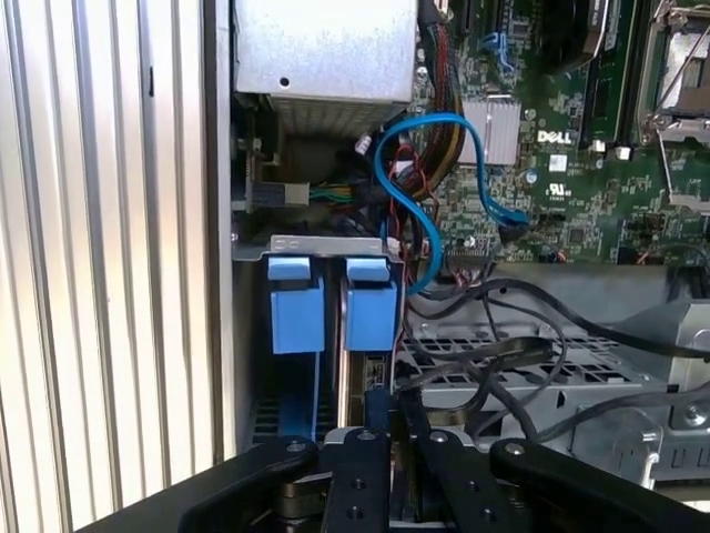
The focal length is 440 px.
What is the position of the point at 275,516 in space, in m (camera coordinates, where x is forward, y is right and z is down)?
(0.099, -0.018, 0.056)

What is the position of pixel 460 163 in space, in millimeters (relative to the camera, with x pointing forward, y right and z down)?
(311, 76, -77)

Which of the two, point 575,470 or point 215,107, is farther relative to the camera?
point 215,107

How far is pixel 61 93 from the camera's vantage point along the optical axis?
0.926ft

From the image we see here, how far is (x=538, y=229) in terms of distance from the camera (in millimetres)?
329

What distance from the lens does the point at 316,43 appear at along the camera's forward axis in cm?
14.9

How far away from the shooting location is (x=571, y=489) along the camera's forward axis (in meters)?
0.08

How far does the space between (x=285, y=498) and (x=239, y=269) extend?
0.308ft

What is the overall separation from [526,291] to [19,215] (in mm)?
370

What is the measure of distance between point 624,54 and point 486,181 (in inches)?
4.62

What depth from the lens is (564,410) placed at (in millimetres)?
269

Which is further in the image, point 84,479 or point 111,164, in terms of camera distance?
point 84,479

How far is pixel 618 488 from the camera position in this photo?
0.08 metres

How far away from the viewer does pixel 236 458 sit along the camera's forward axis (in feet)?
0.32

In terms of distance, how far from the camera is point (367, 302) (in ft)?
0.59

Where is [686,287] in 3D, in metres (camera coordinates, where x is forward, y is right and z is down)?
(0.368, 0.281, 0.012)

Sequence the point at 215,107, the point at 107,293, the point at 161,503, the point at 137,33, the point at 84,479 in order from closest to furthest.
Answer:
the point at 161,503
the point at 215,107
the point at 137,33
the point at 107,293
the point at 84,479

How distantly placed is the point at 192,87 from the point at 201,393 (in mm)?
220

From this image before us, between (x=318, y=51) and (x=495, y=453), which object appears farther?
(x=318, y=51)

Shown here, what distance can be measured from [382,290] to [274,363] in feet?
0.53

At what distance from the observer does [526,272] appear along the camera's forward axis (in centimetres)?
34.7

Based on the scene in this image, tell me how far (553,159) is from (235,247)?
0.25 meters

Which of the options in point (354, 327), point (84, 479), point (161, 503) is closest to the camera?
point (161, 503)
